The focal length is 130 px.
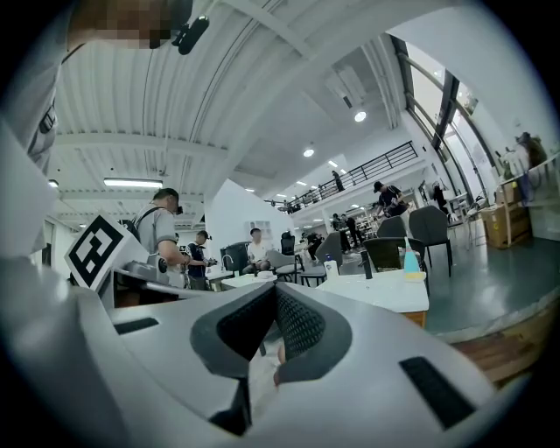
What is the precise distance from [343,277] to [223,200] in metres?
3.746

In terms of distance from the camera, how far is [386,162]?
4392 mm

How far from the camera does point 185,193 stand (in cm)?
310.9

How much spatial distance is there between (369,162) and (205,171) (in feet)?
20.596

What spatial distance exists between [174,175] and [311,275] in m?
3.159

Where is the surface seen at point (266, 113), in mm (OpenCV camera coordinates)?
(-149, -1319, 1372)

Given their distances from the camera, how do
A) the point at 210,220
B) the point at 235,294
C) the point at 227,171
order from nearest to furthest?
1. the point at 235,294
2. the point at 227,171
3. the point at 210,220

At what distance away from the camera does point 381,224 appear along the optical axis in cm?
157.0

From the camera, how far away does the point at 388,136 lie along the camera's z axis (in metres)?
4.148

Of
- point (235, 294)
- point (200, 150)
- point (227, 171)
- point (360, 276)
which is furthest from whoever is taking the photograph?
point (227, 171)

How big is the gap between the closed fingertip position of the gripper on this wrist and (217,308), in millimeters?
54

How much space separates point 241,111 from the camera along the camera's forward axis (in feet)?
4.820

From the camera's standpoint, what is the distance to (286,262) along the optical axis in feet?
5.873

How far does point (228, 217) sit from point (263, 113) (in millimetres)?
2949

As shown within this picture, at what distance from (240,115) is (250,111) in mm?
165

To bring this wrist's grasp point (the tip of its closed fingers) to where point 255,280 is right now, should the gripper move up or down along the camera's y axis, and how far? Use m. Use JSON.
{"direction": "down", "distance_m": 0.625}

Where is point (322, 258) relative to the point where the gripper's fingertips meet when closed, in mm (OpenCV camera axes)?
(428, 316, 1101)

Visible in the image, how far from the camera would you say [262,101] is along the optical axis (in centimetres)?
130.7

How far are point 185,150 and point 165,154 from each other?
320mm

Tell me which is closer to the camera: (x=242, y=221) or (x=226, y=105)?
(x=226, y=105)

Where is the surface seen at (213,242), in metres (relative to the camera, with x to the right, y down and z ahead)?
(-1.589, 0.560, 3.048)

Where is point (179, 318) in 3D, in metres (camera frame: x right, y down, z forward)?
(-0.048, 0.048, 0.047)

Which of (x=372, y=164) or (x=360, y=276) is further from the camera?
(x=372, y=164)

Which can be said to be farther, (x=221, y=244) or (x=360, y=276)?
(x=221, y=244)

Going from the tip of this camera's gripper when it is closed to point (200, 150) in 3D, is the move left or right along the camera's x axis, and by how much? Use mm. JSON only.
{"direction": "left", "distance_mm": 1211}

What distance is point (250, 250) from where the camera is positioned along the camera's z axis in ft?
8.536

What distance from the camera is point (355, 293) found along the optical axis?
58.6cm
